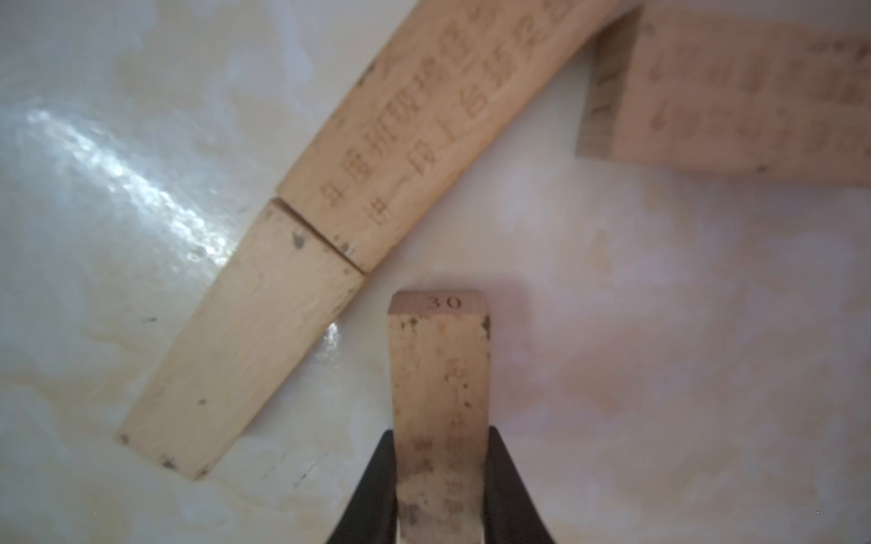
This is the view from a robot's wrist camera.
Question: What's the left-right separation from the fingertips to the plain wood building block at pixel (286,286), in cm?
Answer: left 3.2 cm

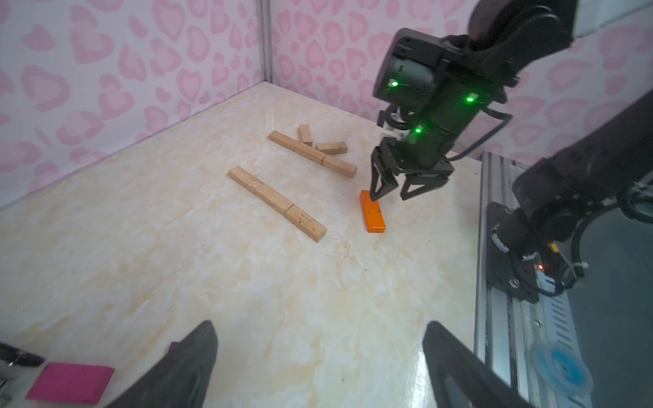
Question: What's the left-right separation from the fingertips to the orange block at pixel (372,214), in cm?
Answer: right 9.9 cm

